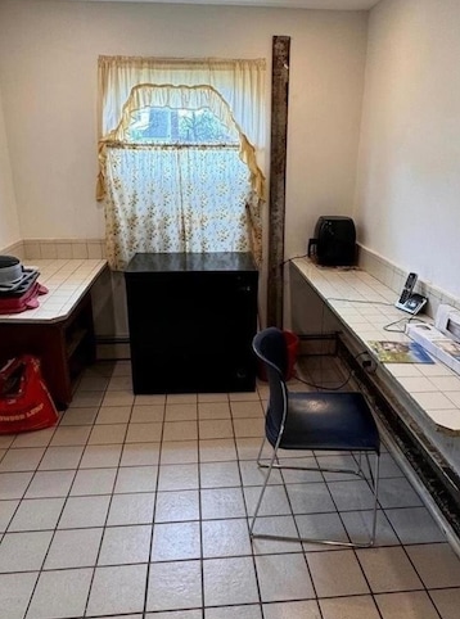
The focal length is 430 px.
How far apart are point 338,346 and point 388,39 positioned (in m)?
2.06

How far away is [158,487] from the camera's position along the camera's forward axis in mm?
2059

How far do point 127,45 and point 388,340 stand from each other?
7.92 feet

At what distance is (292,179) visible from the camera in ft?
9.89

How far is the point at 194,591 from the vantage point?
158 cm

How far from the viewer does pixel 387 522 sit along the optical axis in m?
1.89

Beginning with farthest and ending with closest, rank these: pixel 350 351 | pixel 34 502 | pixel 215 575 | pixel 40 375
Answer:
pixel 350 351, pixel 40 375, pixel 34 502, pixel 215 575

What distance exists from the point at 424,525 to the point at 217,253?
1960 millimetres

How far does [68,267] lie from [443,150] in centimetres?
232

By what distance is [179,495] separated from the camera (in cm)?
201

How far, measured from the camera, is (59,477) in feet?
6.95

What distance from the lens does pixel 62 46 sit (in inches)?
104

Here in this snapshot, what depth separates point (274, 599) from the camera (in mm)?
1563

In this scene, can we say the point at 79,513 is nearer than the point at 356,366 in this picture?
Yes

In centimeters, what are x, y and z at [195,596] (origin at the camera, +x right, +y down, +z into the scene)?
(-12, 99, 156)

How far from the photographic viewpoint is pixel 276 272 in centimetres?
321

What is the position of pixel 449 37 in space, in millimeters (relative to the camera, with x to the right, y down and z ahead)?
(975, -1217, 1859)

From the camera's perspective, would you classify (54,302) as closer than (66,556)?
No

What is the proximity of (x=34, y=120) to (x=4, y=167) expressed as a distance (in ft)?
1.21

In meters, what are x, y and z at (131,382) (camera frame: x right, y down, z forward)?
(-0.67, 0.48, 2.97)

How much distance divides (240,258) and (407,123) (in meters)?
1.26

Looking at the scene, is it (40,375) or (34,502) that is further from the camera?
(40,375)

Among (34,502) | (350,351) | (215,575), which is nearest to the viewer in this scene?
(215,575)
